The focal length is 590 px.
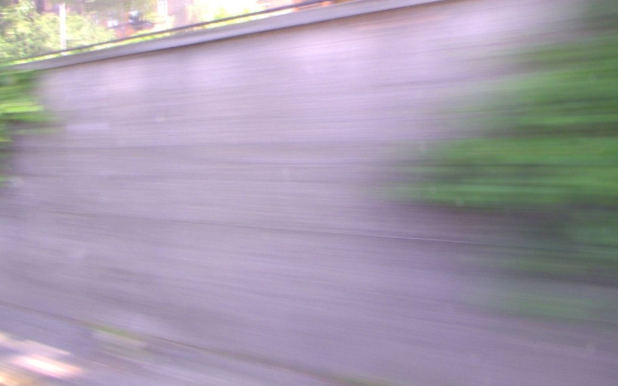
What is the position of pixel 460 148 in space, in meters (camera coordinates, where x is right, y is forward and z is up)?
(0.76, 2.87, 0.22)

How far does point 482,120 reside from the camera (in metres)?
2.59

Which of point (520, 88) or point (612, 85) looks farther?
point (520, 88)

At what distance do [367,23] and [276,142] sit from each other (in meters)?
0.94

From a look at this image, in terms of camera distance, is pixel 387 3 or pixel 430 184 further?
pixel 387 3

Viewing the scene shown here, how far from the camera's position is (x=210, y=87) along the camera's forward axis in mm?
4111

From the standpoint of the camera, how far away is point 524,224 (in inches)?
104

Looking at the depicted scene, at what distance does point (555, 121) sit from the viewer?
2393 mm

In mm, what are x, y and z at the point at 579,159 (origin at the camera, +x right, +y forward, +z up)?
(1096, 2274, 130)

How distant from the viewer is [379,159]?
10.9 feet

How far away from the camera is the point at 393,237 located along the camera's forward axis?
10.7 feet

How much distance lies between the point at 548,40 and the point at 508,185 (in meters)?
0.77

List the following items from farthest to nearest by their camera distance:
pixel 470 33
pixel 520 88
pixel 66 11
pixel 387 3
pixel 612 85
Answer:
pixel 66 11 → pixel 387 3 → pixel 470 33 → pixel 520 88 → pixel 612 85

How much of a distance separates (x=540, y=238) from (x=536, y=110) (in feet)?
1.93

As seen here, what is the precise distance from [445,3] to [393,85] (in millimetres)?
504

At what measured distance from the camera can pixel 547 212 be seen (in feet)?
8.83

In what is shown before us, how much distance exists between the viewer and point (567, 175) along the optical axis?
2369mm

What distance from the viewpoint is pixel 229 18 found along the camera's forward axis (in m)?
3.90

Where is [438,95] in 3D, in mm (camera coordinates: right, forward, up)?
(692, 3053, 499)

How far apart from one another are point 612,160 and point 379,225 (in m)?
1.38

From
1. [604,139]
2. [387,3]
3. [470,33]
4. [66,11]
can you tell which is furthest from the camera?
[66,11]

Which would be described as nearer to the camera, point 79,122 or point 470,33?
point 470,33

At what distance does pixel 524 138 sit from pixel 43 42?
472cm
